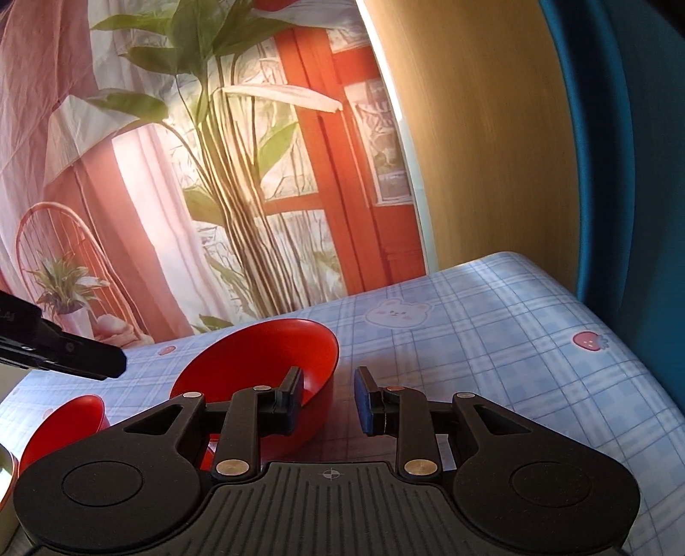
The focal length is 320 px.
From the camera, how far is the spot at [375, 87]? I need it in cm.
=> 30.4
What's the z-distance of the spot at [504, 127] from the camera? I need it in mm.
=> 361
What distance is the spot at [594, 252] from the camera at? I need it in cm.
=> 33.3
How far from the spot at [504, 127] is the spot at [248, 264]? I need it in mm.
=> 423
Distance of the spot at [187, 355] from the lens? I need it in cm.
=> 35.2
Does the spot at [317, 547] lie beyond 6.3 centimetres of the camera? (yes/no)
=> no
